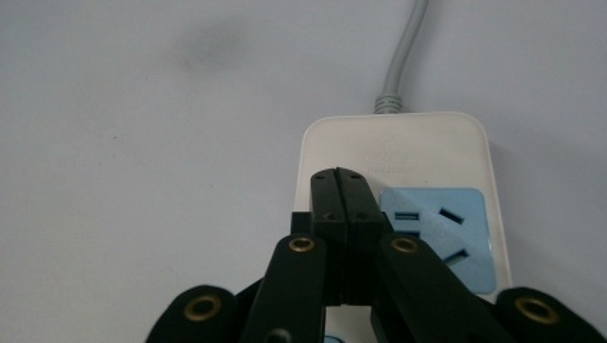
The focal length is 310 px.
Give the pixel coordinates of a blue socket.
(x=445, y=236)
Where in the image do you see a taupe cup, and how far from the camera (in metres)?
not found
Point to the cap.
cap not visible
